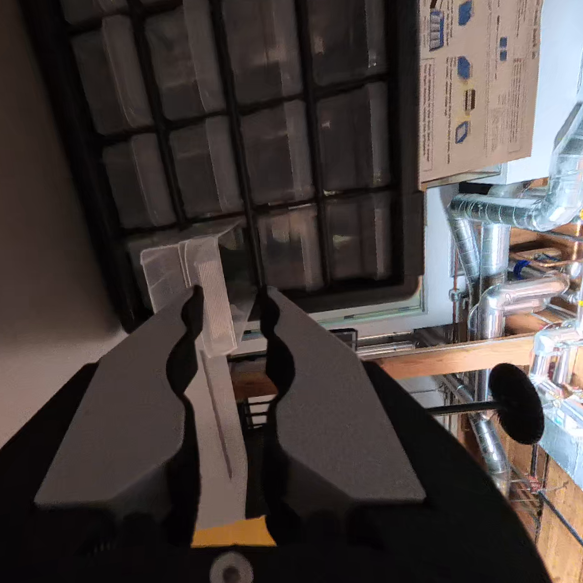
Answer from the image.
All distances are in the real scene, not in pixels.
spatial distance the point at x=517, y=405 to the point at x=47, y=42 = 2293mm
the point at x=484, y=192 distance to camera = 3603mm
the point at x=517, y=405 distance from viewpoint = 1992mm
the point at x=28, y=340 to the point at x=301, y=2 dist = 229mm
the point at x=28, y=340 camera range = 158mm
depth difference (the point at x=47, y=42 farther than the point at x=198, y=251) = 41mm
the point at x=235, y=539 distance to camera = 294mm
